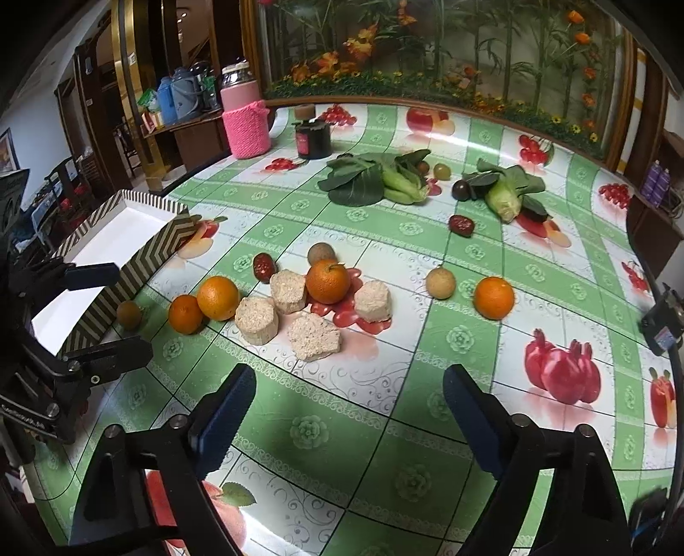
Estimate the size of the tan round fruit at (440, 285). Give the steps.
True span ≈ 2.3 cm
Opposite edges: (440, 267), (440, 299)
Span in pixels = 299 - 267 = 32 px
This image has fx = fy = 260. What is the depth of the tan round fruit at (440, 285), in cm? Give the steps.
Distance = focal length × true span / span in pixels = 260 × 2.3 / 32 = 18.7 cm
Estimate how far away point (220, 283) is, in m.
0.17
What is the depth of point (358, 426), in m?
0.14
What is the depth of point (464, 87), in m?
0.79
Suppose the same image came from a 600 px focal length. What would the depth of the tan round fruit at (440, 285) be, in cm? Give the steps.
Distance = focal length × true span / span in pixels = 600 × 2.3 / 32 = 43.1 cm
